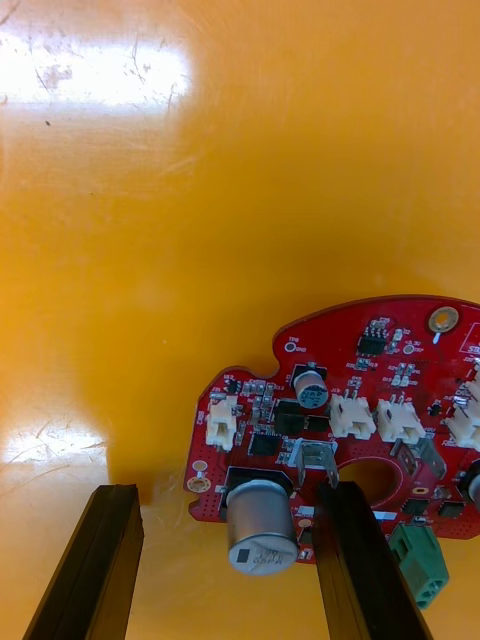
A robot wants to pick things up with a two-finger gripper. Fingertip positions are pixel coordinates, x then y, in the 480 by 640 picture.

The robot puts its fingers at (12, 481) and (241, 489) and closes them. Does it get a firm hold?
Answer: No

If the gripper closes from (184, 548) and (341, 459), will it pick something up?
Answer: Yes

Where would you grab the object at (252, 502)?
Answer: [[183, 513], [336, 499]]

